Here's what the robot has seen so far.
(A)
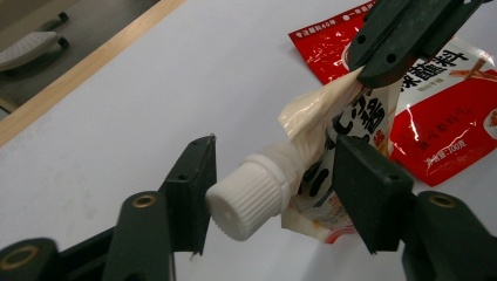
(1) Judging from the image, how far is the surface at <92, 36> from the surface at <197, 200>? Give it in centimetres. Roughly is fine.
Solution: 190
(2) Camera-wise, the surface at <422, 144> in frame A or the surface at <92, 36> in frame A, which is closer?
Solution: surface at <422, 144> in frame A
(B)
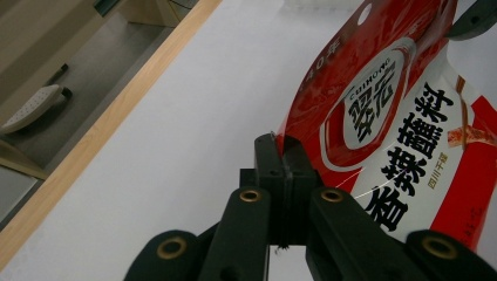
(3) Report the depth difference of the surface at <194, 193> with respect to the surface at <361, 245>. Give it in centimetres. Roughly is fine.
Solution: 23
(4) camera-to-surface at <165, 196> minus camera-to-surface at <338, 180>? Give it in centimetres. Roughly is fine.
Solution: 14
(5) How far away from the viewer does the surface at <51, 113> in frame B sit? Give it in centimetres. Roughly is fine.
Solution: 157
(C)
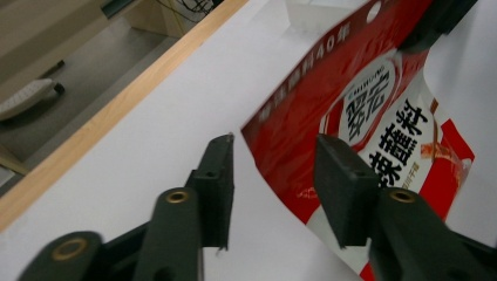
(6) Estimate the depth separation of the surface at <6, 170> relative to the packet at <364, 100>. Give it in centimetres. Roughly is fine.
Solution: 97
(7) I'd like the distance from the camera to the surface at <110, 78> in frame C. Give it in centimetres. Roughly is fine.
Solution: 156
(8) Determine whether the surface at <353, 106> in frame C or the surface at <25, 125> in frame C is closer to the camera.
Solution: surface at <353, 106> in frame C
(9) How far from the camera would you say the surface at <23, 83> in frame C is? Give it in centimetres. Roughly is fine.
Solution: 110
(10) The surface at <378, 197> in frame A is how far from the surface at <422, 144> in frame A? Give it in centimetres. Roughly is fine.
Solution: 18
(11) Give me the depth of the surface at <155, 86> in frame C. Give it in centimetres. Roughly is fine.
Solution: 45
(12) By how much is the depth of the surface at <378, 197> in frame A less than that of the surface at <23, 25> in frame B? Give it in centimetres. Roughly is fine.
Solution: 96
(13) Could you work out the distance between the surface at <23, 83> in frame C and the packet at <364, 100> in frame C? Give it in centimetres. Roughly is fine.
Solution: 142
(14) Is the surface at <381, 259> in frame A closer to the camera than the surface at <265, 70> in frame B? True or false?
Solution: true
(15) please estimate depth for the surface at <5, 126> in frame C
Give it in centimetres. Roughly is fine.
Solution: 149
